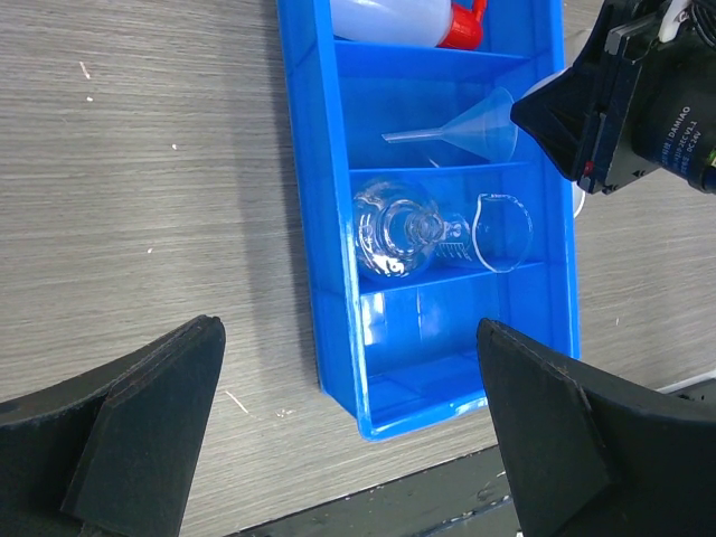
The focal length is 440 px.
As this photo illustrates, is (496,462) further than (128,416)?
Yes

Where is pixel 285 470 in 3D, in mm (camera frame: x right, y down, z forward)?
(-58, 157, 343)

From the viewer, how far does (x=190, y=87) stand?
0.985 feet

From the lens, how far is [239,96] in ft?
1.031

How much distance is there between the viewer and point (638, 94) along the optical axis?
19.9cm

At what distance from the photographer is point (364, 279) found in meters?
0.314

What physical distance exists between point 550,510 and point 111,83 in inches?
12.76

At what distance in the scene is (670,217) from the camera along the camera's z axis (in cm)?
53.3

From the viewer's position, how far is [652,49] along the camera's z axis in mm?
187

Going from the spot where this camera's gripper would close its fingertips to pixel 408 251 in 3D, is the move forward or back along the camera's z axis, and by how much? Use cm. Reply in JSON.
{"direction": "forward", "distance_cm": 15.4}

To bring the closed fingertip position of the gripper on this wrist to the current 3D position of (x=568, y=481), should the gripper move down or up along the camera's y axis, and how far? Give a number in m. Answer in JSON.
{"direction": "down", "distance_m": 0.024}

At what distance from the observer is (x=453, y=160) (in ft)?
1.269

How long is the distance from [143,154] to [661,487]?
1.030ft

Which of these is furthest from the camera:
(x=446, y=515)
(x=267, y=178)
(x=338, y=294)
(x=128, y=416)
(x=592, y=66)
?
(x=446, y=515)

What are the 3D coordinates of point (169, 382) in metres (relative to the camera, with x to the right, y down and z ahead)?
(-0.045, 0.027, 0.105)

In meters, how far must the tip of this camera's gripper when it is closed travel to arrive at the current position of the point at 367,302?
0.213

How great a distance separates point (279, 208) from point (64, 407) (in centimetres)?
26.8

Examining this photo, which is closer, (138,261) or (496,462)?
(138,261)

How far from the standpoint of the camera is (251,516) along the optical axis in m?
0.333

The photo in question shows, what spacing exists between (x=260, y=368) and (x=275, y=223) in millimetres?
110

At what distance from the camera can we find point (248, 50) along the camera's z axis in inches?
12.41

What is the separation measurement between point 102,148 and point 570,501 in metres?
0.310

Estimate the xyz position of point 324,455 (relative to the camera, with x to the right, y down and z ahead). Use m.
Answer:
(-0.028, 0.151, 0.357)

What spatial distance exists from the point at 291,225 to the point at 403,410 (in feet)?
0.516

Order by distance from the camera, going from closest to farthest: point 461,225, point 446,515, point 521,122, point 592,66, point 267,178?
point 592,66 < point 521,122 < point 267,178 < point 461,225 < point 446,515

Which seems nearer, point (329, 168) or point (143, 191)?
point (329, 168)

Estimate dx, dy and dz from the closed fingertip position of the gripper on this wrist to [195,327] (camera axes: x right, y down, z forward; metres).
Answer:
(-0.044, -0.002, -0.021)
